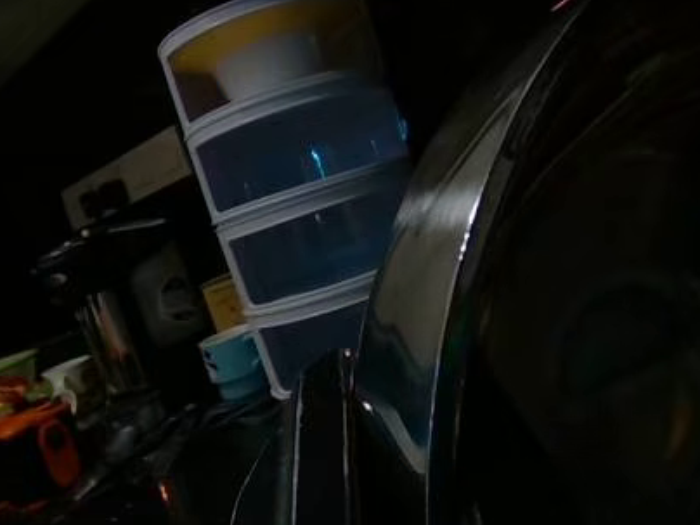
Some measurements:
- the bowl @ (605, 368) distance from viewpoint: 13.7 cm.
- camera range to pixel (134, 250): 91.4 cm.
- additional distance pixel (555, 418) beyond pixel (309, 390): 4.5 cm.
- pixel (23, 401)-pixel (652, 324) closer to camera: Pixel (652, 324).
